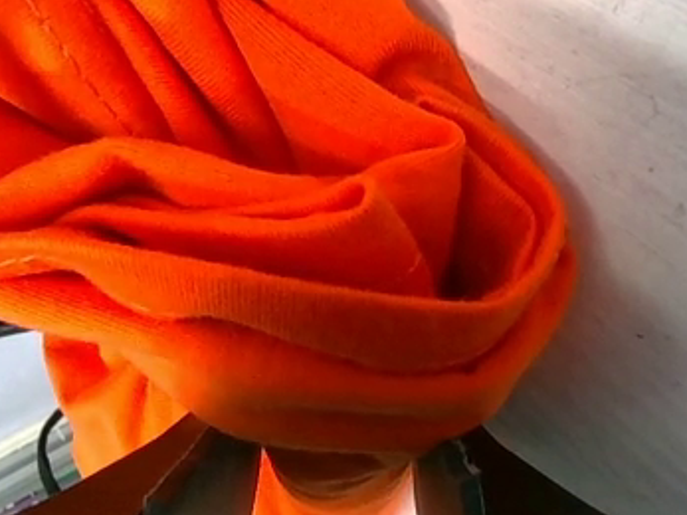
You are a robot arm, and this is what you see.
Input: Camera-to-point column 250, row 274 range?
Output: 9 centimeters
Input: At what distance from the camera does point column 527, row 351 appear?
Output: 10 centimeters
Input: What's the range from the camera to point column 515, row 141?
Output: 10 centimeters
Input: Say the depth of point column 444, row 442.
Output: 11 centimeters
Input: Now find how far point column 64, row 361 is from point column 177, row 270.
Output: 9 centimeters
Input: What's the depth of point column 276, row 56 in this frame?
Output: 10 centimeters
